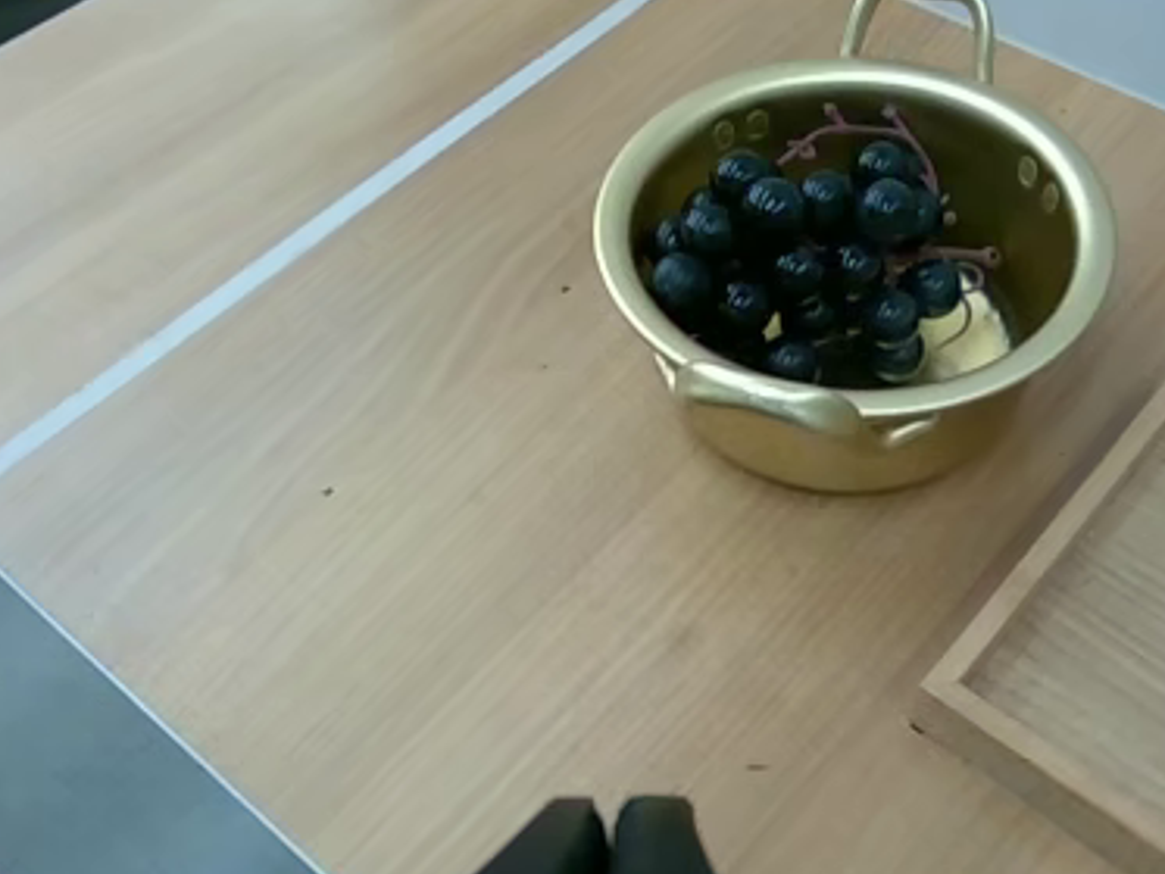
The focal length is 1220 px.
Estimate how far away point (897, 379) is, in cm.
42.8
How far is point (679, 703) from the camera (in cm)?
37.2
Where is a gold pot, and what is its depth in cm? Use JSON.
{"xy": [1032, 204], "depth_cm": 42.4}
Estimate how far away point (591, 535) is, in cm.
40.8
